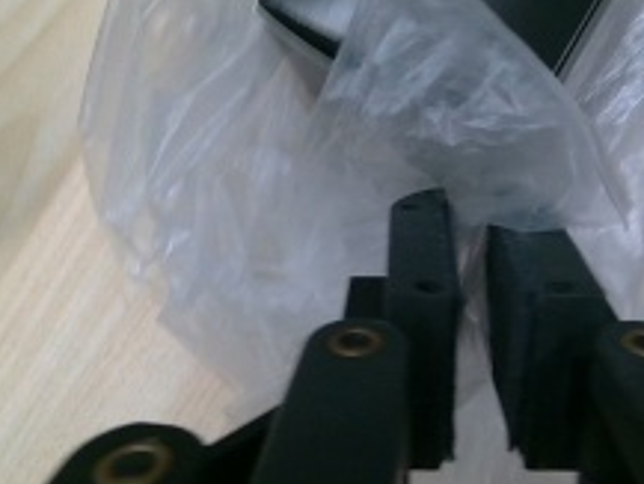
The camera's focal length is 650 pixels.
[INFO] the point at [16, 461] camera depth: 16.2 cm
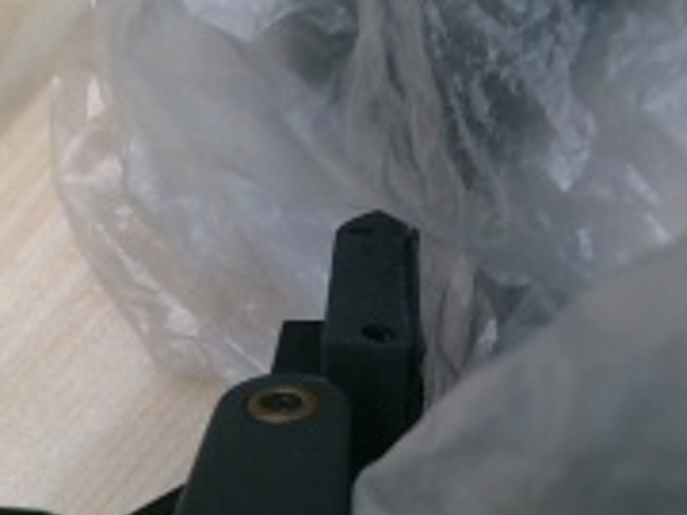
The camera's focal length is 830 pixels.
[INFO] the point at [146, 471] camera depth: 14.1 cm
